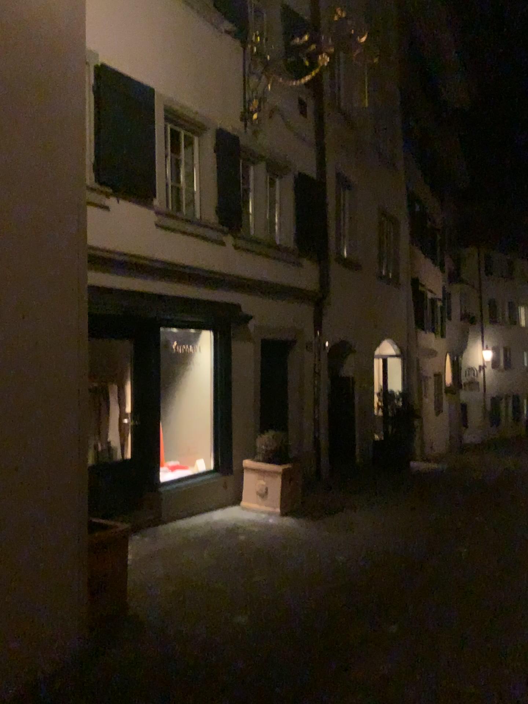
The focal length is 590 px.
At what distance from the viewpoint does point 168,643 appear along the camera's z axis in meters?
3.42

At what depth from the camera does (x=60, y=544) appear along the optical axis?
301 centimetres

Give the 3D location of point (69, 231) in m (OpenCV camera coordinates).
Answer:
(-1.01, -0.59, 3.06)

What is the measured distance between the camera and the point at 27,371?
9.27ft

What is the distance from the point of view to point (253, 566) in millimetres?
4875

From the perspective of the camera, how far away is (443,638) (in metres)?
3.61

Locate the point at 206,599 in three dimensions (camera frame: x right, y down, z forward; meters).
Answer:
(-0.40, 1.78, 4.12)

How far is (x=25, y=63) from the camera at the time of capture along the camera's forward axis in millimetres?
2842

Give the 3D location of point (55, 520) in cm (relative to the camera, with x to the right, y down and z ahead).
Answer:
(-105, 88, 297)

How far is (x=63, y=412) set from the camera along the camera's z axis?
303cm

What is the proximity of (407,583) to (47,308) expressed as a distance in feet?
11.2

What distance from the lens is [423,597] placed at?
428 centimetres

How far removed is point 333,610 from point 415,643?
652 mm

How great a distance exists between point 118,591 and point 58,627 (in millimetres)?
1063

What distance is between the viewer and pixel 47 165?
2.95 metres
